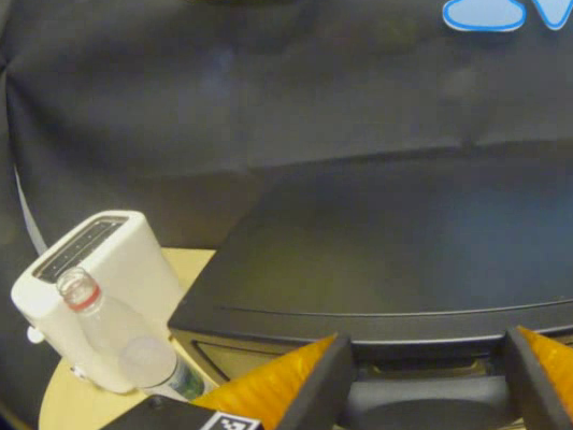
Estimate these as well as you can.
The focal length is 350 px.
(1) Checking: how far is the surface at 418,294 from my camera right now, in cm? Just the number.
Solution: 17.0
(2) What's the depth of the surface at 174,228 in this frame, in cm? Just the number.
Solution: 64.9
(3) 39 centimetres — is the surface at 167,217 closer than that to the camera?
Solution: No
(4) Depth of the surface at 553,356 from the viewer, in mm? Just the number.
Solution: 92
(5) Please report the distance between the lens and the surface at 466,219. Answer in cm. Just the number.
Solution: 22.1
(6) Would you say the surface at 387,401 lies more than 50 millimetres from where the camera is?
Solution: Yes
